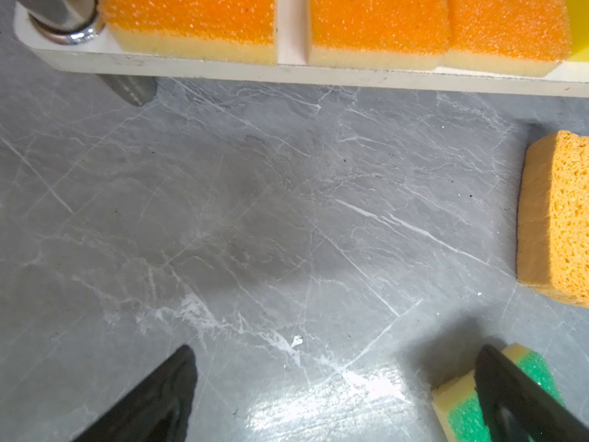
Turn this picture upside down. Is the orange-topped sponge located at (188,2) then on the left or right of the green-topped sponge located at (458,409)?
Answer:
right
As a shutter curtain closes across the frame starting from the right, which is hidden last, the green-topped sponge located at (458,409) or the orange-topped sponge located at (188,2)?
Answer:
the orange-topped sponge
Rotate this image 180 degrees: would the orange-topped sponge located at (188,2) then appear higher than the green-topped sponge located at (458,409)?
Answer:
no
